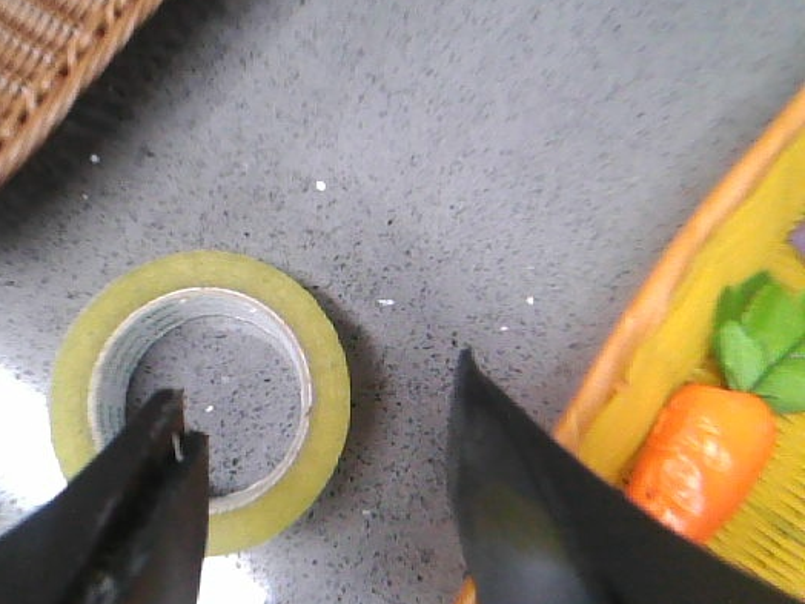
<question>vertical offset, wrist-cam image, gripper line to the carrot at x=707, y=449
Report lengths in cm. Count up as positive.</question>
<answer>-10.3</answer>
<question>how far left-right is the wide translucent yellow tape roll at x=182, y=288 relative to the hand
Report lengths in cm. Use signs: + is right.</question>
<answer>-5.3</answer>
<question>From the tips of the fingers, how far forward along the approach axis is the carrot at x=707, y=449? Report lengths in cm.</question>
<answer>13.9</answer>
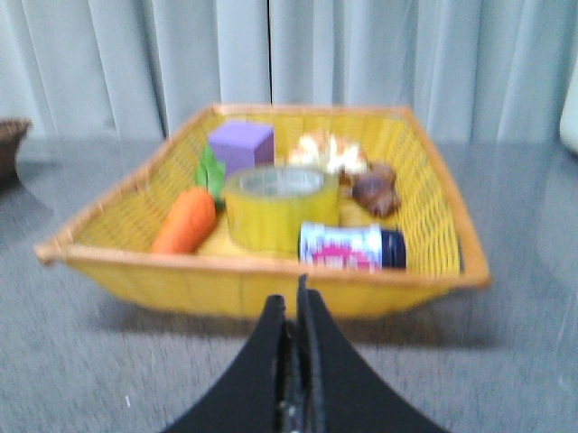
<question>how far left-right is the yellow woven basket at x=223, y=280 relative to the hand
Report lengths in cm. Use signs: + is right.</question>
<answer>-4.4</answer>
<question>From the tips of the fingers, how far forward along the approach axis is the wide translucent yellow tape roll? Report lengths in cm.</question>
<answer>26.8</answer>
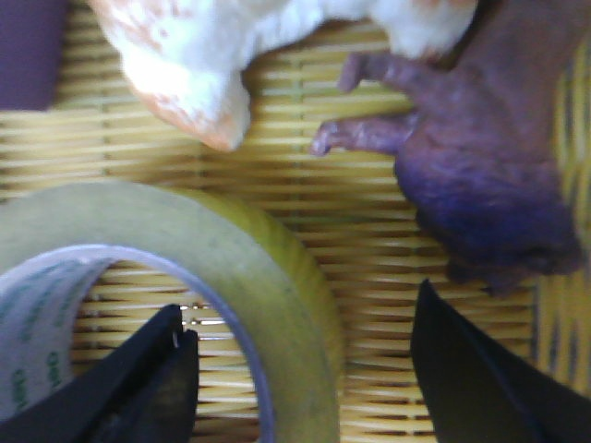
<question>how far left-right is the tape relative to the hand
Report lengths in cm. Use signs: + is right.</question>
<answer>-1.6</answer>
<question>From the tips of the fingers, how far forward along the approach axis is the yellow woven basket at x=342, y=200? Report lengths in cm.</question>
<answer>4.3</answer>
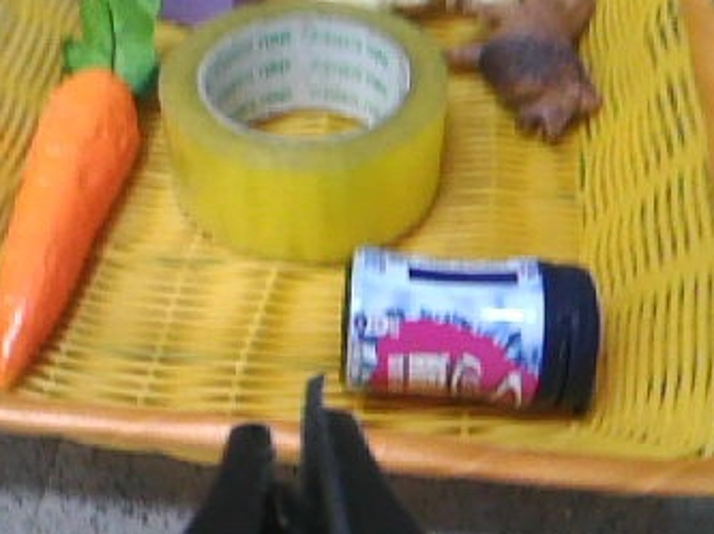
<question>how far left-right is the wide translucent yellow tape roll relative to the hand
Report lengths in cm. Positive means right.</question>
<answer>-0.4</answer>
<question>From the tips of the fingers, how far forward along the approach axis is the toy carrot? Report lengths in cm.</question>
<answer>28.6</answer>
